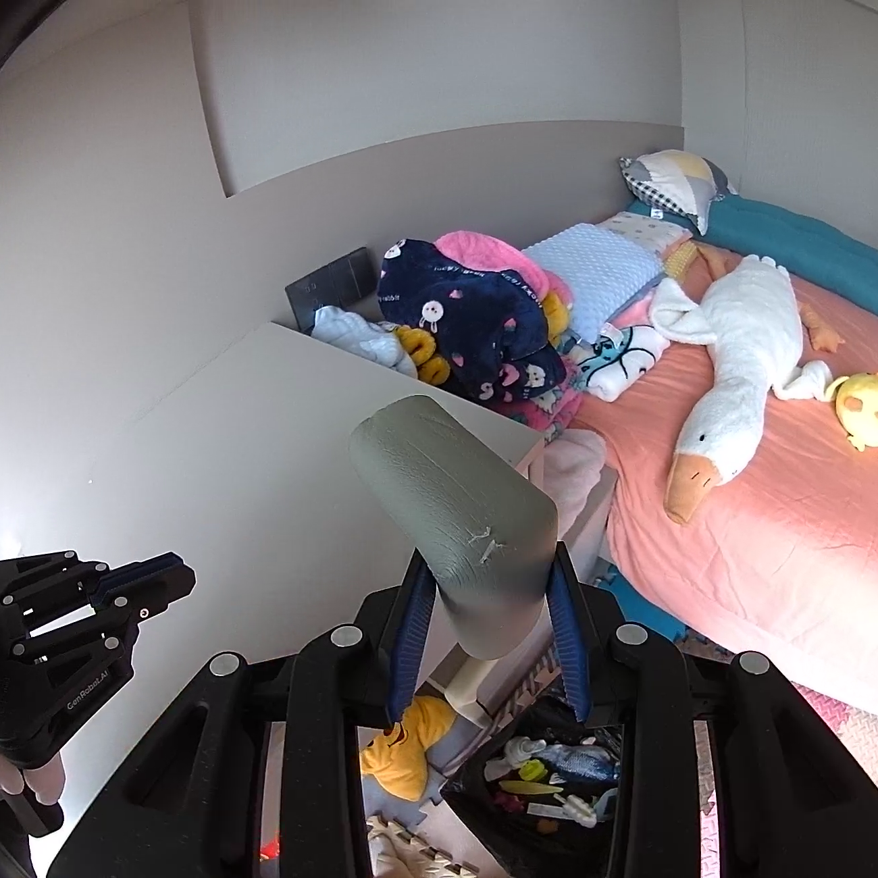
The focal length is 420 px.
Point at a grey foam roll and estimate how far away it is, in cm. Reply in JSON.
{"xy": [454, 500], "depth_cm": 9.9}
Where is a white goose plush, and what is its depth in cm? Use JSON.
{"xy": [741, 379], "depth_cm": 65.6}
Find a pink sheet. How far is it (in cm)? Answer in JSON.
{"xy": [829, 527], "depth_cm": 53.7}
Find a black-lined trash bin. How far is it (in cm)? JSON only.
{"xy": [545, 804], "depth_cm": 61.8}
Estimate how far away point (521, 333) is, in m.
0.552
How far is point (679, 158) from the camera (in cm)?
128.7
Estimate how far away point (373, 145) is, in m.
0.552
